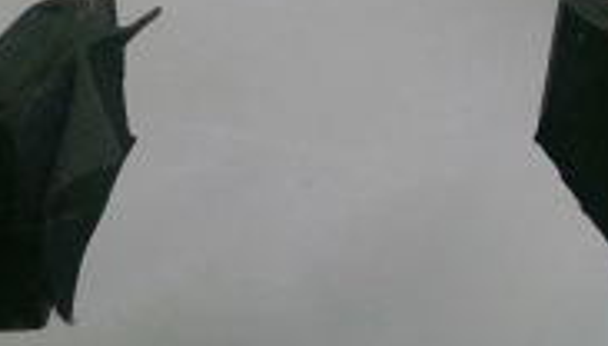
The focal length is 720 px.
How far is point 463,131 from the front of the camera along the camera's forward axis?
22.0cm

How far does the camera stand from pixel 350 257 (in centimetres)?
19.0

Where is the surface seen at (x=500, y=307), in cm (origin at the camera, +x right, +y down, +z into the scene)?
(4.9, 3.3, 18.6)

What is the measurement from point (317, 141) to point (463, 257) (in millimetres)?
53

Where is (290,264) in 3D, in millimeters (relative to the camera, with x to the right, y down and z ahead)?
(-3, 23, 187)

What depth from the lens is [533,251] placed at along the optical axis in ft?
0.645

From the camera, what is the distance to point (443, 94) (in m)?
0.229

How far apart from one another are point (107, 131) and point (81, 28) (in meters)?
0.015

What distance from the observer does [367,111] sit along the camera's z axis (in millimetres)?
221

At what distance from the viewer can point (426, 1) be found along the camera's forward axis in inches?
10.11

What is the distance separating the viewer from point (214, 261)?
185 millimetres

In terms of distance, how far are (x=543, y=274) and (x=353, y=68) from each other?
3.37 inches

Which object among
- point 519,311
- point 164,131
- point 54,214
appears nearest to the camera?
point 54,214

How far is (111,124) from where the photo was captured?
0.326 ft

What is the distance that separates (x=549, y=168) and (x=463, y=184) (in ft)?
0.094

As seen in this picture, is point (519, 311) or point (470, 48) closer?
point (519, 311)

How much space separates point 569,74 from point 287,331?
0.326ft

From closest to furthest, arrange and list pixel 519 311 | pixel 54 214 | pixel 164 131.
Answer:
pixel 54 214 → pixel 519 311 → pixel 164 131

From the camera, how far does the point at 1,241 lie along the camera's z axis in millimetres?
79

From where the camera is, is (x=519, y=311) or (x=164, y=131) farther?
(x=164, y=131)

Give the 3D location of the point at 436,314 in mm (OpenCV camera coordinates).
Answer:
(33, 34, 183)

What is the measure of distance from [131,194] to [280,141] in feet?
0.149
